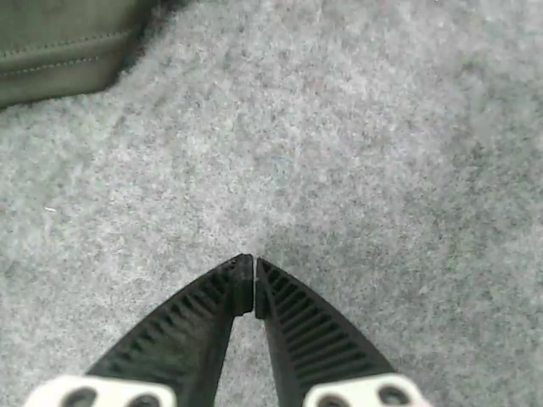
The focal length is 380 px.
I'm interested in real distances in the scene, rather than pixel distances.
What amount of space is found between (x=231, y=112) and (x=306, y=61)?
3.5cm

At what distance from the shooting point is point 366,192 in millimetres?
139

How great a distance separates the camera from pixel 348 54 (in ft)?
0.476

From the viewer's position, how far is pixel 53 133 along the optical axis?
0.145 m

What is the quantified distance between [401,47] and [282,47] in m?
0.045

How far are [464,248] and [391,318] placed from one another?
36 mm

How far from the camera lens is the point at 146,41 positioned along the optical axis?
0.148 m

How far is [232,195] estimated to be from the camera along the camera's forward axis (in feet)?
0.462

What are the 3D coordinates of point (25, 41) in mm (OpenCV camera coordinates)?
(-91, -58, 136)

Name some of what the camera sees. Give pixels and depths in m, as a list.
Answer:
- dark shirt (59,43): 0.138 m

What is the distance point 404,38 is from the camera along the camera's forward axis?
0.145 metres

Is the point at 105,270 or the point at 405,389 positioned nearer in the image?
the point at 405,389

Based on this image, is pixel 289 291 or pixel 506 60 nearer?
pixel 289 291

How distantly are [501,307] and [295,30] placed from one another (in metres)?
0.125

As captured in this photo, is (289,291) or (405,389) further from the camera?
(289,291)

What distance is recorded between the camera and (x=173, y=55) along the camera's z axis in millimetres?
147

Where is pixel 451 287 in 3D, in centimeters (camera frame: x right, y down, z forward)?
(6.0, 3.0, 13.5)

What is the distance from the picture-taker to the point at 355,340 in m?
0.091
